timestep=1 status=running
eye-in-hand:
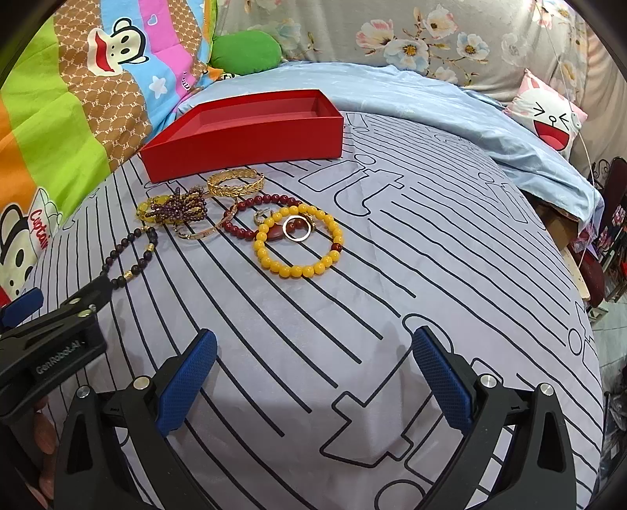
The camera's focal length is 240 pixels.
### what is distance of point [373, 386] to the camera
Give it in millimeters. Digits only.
110

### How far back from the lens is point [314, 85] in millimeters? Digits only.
485

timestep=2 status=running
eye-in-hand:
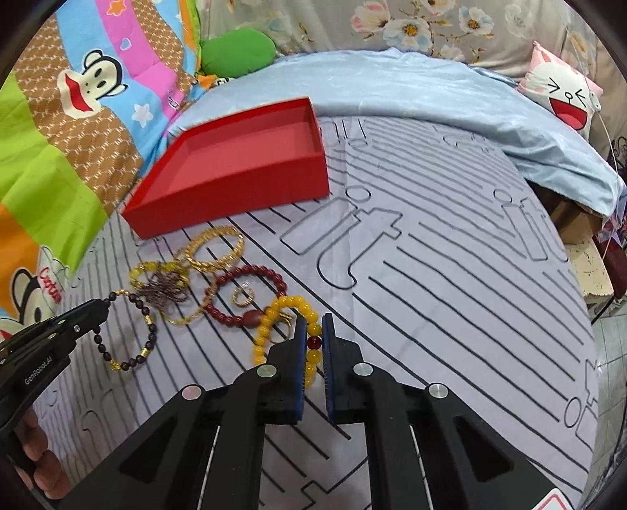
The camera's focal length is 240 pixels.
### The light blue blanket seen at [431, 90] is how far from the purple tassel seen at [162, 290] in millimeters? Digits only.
592

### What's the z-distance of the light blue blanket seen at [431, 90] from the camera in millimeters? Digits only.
385

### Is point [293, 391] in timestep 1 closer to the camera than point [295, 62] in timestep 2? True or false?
True.

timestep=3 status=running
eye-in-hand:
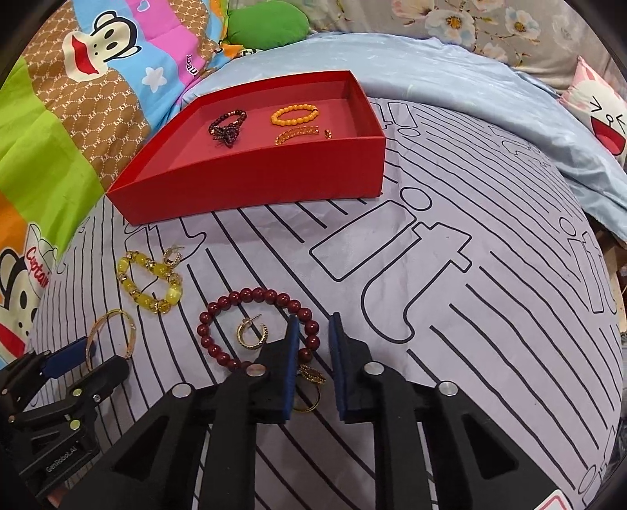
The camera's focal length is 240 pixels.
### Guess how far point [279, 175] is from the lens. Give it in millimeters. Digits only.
155

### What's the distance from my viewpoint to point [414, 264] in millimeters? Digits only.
140

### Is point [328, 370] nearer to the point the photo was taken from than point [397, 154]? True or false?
True.

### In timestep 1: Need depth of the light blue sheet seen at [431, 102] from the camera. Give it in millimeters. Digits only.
453

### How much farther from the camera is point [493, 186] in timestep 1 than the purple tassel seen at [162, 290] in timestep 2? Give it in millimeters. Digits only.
60

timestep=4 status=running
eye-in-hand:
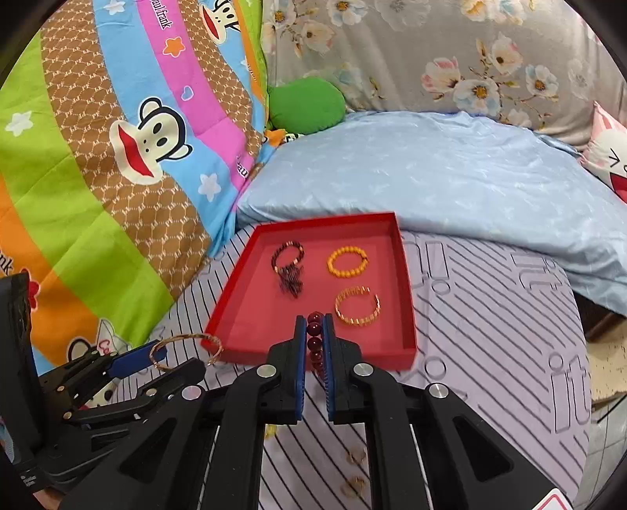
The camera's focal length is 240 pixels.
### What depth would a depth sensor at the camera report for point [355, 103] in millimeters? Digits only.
942

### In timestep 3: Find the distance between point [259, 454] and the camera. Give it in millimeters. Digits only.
93

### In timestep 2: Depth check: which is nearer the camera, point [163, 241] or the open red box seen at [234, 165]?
point [163, 241]

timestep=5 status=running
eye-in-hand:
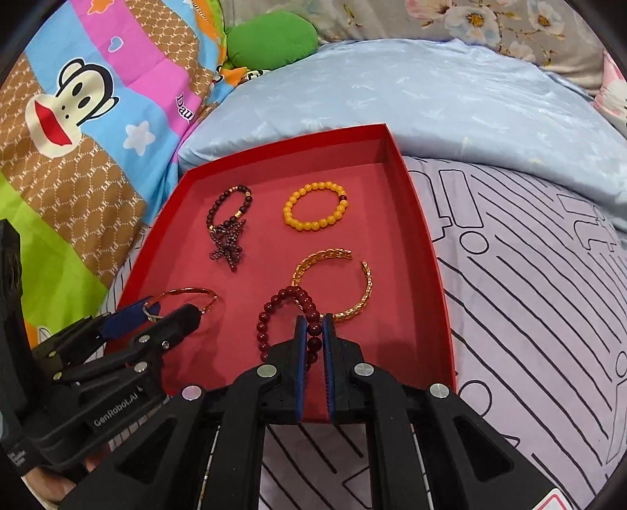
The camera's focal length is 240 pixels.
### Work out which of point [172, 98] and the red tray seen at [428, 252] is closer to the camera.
red tray seen at [428, 252]

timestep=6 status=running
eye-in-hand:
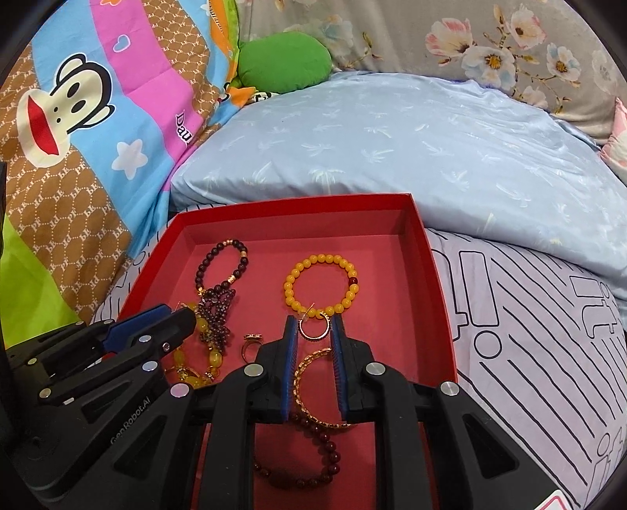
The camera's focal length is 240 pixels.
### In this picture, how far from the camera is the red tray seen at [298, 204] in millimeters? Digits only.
213

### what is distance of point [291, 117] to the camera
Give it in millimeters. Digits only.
422

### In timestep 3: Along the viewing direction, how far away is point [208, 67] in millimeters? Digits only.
448

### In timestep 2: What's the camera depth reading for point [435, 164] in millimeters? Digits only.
258

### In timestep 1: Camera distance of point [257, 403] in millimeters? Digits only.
104

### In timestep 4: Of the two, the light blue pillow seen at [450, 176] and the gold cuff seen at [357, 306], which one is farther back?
light blue pillow

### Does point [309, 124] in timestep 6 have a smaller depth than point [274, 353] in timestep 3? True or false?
False.

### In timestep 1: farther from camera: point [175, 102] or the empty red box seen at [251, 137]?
point [175, 102]

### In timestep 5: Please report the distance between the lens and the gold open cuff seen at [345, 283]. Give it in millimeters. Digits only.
174

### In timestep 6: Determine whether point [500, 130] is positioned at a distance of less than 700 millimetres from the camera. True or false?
True.

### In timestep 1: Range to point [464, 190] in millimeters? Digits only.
227

